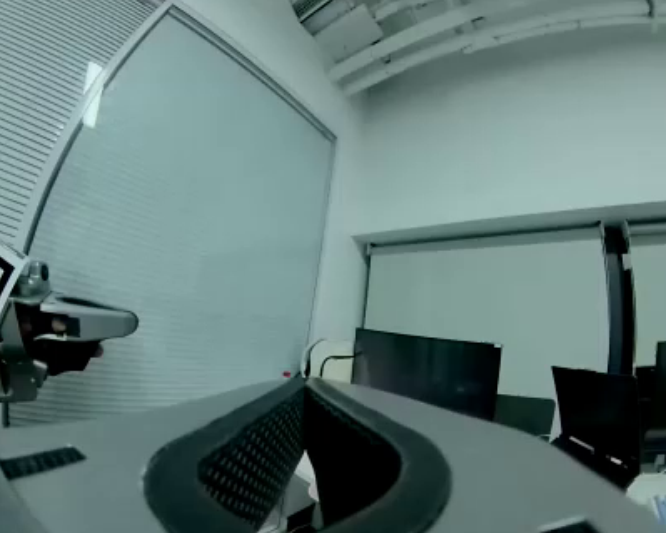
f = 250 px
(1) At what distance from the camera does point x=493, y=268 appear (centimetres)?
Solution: 118.2
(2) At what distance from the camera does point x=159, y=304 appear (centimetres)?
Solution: 70.3
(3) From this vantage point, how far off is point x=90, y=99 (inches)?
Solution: 19.4
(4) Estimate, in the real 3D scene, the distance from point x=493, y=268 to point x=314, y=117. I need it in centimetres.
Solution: 127.1
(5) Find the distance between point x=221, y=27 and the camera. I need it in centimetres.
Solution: 83.3
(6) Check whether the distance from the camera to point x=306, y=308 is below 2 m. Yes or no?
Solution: Yes
